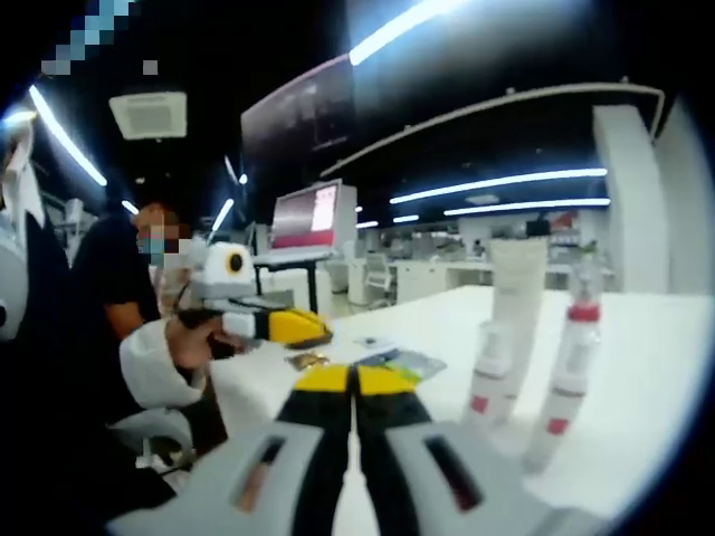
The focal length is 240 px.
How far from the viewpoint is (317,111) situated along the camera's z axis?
66.4cm

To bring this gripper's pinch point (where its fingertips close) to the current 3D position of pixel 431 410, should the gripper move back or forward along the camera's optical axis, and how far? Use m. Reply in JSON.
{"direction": "forward", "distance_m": 0.101}

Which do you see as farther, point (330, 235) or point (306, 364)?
point (330, 235)

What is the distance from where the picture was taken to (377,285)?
3.628 m

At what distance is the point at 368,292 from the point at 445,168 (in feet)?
9.586

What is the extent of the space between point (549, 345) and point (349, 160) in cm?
434.7

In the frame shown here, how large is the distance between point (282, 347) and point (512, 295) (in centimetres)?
41.7

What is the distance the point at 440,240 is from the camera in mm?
4808

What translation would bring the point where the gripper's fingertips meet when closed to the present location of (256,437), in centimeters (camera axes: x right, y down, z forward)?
(-4.1, -0.4, -7.7)

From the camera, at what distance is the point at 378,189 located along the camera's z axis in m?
5.443

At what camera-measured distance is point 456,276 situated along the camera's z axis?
2803mm

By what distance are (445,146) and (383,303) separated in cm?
284.6

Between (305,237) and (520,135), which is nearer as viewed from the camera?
(305,237)

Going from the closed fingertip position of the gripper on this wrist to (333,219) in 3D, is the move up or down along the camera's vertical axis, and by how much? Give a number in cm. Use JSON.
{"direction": "up", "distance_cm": 20.2}

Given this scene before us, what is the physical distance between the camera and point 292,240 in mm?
845

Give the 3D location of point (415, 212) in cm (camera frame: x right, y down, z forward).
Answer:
(143.0, -126.6, 543.7)

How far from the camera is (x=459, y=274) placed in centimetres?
284.0

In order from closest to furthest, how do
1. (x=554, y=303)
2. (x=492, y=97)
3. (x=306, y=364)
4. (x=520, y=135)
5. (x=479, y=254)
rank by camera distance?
(x=306, y=364)
(x=554, y=303)
(x=492, y=97)
(x=520, y=135)
(x=479, y=254)

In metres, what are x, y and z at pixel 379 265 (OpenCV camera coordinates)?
(0.370, 0.002, 3.673)

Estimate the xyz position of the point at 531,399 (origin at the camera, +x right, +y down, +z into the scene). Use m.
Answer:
(0.221, 0.169, 0.196)

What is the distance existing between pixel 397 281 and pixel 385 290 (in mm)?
224

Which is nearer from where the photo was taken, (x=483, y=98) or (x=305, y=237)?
(x=305, y=237)

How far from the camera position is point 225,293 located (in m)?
0.243

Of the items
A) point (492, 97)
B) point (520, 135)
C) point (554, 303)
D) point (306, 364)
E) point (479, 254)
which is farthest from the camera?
point (479, 254)

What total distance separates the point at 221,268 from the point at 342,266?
442.4 cm

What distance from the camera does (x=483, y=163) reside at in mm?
3674

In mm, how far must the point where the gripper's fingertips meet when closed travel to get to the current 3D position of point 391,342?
360
